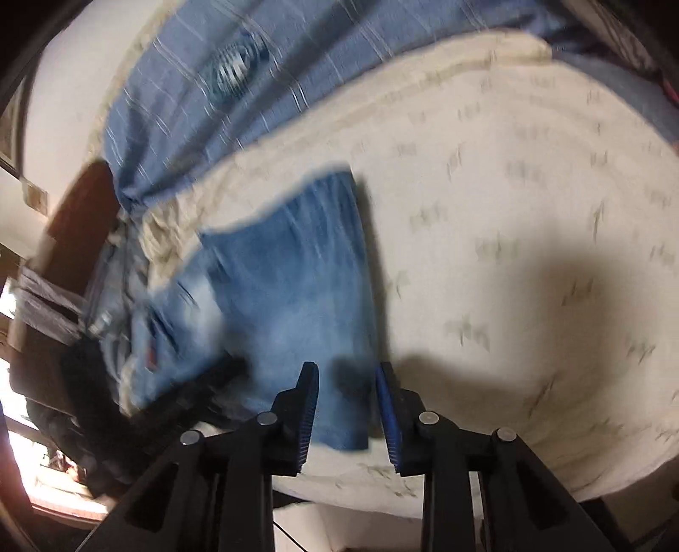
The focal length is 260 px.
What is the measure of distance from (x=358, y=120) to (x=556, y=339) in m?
0.27

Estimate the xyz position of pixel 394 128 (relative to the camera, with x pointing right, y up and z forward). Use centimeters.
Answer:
(4.6, 15.1, 19.3)

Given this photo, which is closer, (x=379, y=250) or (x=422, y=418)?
(x=422, y=418)

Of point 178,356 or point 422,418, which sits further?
point 178,356

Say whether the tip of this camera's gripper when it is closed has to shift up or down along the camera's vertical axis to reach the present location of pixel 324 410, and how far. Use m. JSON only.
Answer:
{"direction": "down", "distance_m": 0.024}

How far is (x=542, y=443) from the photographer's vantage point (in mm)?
80

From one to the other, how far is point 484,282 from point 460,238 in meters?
0.03

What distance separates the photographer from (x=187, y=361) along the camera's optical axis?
25.5 centimetres

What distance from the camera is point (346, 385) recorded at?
0.434 ft

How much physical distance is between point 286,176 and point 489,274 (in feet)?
0.83

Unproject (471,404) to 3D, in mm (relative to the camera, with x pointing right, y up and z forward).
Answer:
(60, -50, 103)

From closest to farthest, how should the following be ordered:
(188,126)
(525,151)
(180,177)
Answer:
(525,151), (188,126), (180,177)

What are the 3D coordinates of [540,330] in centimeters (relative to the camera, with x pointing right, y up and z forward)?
(8.9, -1.5, 9.2)

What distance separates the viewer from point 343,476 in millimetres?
135

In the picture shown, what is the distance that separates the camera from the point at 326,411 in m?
0.13

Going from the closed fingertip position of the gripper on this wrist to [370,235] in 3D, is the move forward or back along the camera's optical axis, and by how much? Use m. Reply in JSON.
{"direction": "forward", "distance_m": 0.038}

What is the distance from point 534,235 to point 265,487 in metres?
0.15

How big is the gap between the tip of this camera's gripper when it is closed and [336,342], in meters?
0.02

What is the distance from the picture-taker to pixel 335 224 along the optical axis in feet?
0.53

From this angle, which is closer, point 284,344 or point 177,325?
point 284,344

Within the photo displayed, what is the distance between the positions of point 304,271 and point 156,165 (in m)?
0.58

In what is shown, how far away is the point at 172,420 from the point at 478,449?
0.506ft

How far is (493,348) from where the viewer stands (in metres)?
0.10

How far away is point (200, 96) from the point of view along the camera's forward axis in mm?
343

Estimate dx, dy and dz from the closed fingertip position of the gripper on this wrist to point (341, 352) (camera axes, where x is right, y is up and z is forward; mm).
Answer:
(-2, 7, 11)

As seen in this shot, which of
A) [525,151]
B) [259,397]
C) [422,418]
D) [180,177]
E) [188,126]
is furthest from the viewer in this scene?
[180,177]

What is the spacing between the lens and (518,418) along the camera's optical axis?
8.9cm
